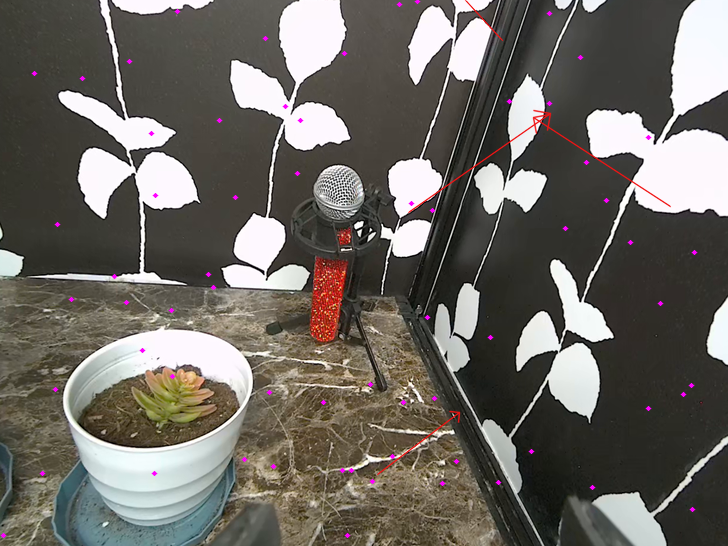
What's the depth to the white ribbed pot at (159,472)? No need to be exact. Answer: roughly 289 mm
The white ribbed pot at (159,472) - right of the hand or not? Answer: nope
